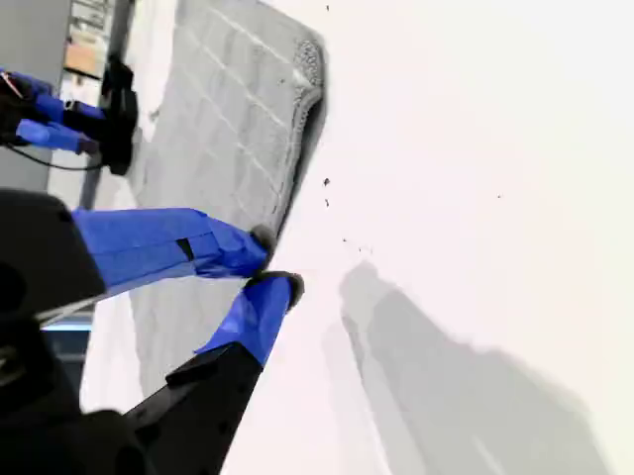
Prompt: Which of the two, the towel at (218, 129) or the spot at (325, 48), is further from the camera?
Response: towel at (218, 129)

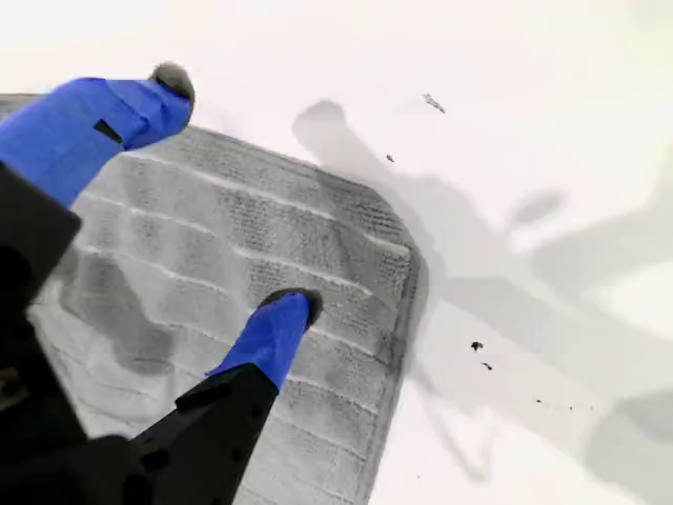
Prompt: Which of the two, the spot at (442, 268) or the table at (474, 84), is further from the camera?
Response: spot at (442, 268)

